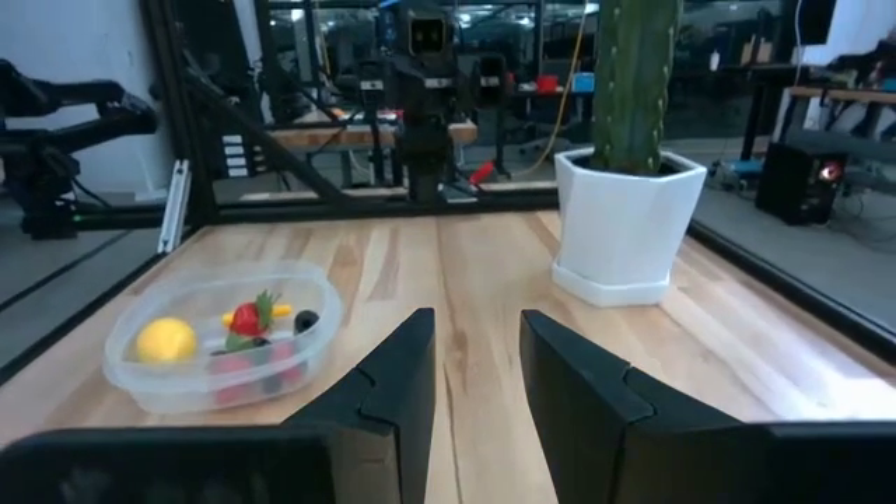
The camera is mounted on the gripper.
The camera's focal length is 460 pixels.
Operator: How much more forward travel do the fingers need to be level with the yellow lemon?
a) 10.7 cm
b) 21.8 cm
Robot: b)
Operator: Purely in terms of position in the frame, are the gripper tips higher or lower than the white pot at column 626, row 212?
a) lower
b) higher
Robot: a)
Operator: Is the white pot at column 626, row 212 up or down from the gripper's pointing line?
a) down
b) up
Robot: a)
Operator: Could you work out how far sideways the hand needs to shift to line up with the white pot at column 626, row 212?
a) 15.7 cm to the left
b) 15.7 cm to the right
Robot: b)
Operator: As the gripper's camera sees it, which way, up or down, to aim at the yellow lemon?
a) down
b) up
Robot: a)
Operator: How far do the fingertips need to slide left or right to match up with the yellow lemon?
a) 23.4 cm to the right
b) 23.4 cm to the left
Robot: b)
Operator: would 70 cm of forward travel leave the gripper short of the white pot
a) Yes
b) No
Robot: b)
